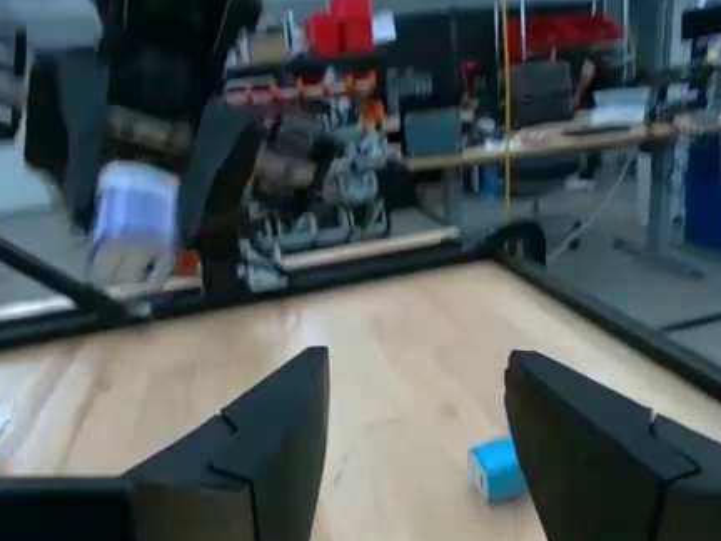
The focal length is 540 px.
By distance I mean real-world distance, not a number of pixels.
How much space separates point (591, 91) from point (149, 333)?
327.5cm

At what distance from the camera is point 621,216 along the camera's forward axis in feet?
11.826

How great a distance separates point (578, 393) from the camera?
82 mm

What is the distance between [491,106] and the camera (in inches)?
117.60

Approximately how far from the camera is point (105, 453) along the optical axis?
0.430m

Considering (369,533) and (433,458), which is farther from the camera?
(433,458)

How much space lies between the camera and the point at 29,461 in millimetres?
432

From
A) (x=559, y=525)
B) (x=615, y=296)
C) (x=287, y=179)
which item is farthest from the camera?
(x=615, y=296)

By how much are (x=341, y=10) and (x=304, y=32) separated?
0.185 m

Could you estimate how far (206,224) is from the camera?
238 mm

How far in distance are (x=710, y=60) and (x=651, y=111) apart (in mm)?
2915

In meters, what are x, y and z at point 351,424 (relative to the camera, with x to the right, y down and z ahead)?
(-0.007, 0.122, 0.429)

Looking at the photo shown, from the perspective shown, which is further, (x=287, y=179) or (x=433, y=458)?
(x=433, y=458)

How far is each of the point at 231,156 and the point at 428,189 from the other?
2612mm

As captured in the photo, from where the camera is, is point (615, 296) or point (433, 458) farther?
point (615, 296)

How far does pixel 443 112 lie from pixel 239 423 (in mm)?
2342

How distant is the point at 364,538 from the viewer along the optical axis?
0.319 m

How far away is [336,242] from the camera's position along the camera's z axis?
232.0cm

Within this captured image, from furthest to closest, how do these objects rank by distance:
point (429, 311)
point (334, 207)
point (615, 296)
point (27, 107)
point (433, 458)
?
point (615, 296) → point (334, 207) → point (429, 311) → point (433, 458) → point (27, 107)

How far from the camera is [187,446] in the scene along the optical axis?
0.066 m

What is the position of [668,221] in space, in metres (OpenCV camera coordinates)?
(1.728, -0.276, 3.034)

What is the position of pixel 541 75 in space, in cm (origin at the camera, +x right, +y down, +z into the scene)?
(96.1, -103.1, 288.7)

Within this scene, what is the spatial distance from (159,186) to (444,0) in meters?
4.919
